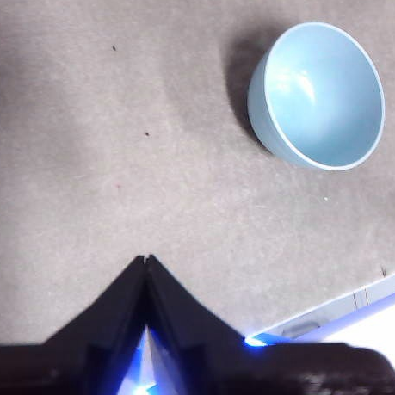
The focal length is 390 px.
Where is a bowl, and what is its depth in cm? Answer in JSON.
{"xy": [317, 95], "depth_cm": 36.1}
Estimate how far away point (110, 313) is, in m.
0.091
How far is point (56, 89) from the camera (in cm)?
29.2
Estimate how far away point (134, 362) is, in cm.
10.0
